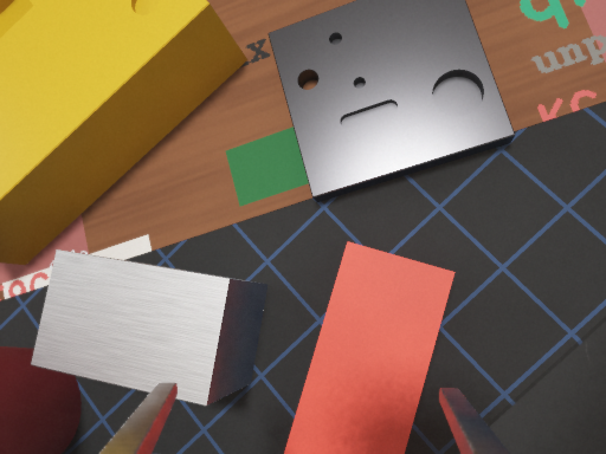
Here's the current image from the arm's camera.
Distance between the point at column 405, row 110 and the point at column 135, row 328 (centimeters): 15.3 centimeters
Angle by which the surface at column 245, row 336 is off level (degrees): 90 deg
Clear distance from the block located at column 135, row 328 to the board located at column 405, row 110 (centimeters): 4.7 centimeters
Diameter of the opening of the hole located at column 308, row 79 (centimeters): 1.1 centimeters
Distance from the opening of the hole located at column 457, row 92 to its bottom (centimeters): 0.8 centimeters
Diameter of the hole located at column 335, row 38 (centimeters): 0.6 centimeters
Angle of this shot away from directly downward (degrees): 15 deg
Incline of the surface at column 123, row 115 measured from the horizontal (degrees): 90 deg
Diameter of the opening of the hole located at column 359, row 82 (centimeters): 0.6 centimeters
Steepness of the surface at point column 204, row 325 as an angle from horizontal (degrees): 0 deg
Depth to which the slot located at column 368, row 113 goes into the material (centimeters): 0.4 centimeters
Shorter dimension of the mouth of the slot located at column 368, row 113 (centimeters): 0.7 centimeters
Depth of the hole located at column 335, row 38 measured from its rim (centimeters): 0.6 centimeters
